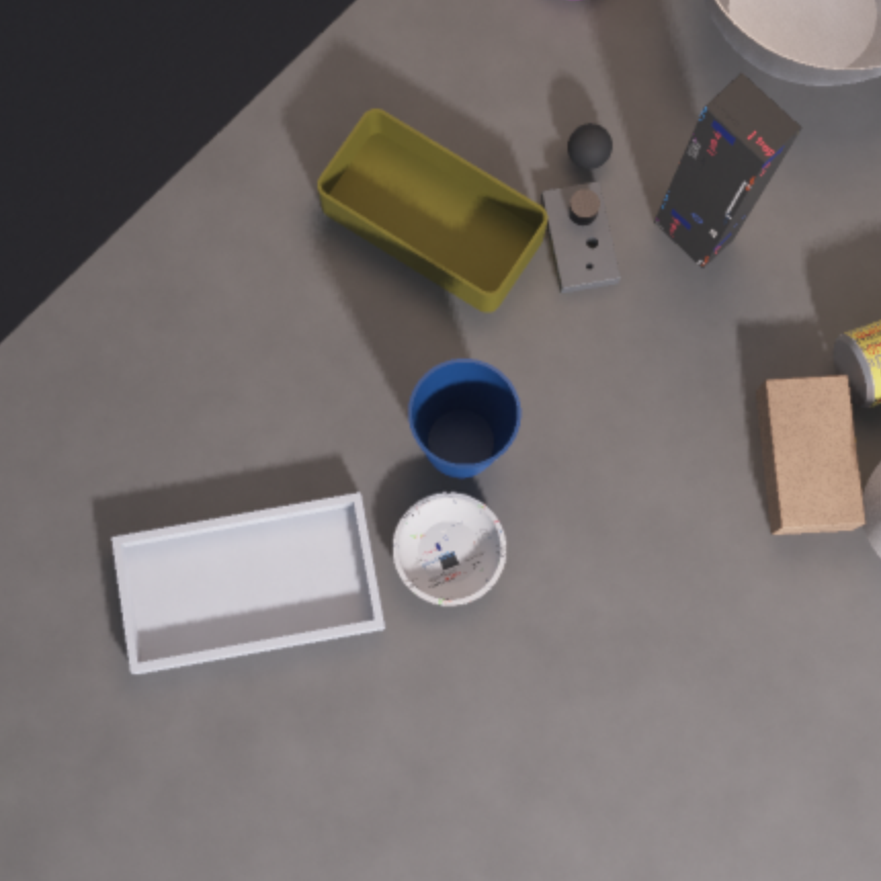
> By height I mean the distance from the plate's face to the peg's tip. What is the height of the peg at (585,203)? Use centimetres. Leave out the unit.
2.0
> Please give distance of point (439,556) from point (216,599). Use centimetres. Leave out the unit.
19.2
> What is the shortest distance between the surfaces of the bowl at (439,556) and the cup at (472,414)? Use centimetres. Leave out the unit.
1.5
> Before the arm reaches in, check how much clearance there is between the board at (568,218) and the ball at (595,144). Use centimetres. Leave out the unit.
1.2
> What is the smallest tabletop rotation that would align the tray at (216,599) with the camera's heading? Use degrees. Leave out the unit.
76
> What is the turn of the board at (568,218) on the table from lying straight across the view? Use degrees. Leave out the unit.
80
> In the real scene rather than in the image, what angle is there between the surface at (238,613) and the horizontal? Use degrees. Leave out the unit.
0
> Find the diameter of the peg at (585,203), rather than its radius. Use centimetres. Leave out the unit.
2.6
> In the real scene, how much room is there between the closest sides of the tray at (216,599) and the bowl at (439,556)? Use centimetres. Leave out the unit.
1.8
